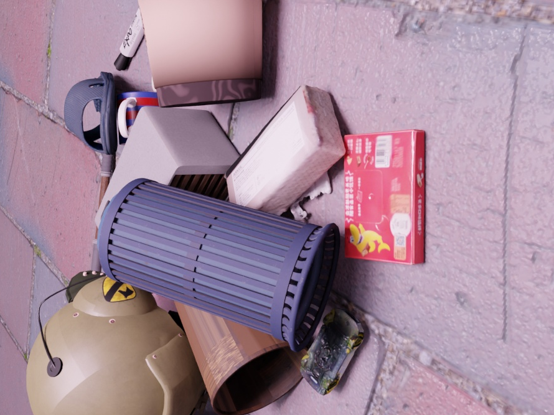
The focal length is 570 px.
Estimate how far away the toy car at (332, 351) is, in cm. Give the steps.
Opposite edges: (351, 316), (311, 386)
Physical size ≈ 9.2 cm
Size in the image = √((351 - 311)² + (386 - 316)²) = 81 px
Distance from the camera = focal length × physical size / size in the image = 570 × 9.2 / 81 = 64.7 cm
